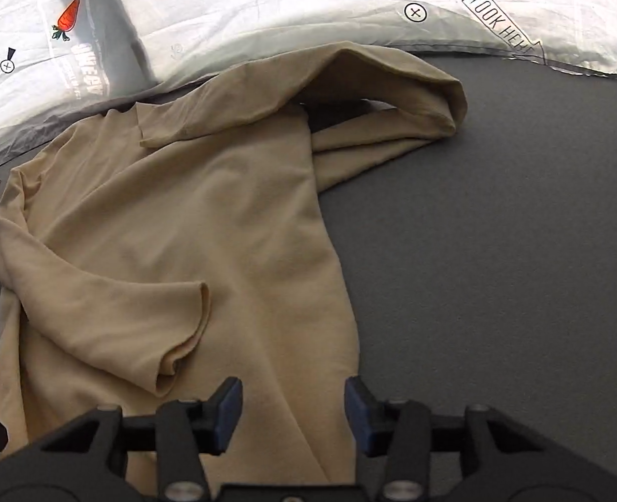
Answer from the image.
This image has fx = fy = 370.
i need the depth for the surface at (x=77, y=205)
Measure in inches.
11.9
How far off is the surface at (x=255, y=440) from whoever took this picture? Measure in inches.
6.4
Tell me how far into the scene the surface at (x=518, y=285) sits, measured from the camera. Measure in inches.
8.1
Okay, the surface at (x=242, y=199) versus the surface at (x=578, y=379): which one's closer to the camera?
surface at (x=578, y=379)
